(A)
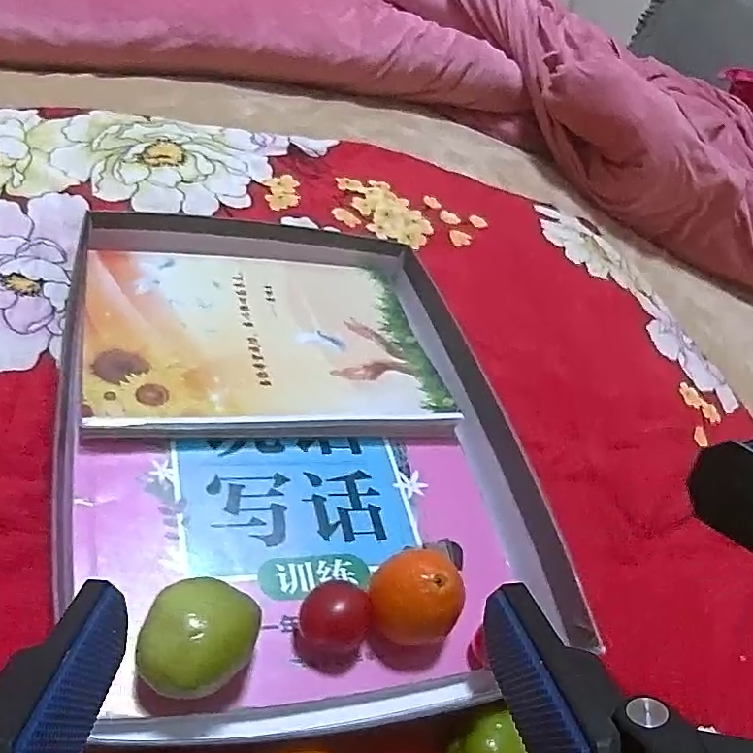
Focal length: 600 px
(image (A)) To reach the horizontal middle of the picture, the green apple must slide right.
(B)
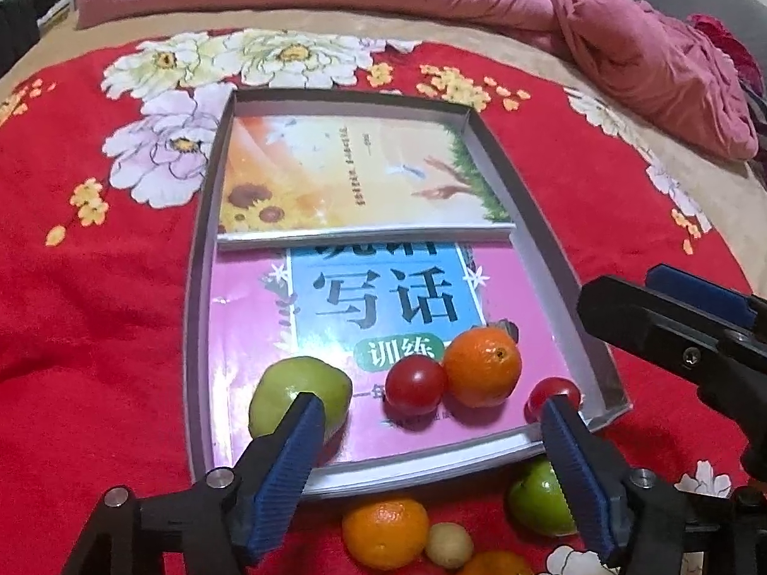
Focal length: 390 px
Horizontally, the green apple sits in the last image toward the right.
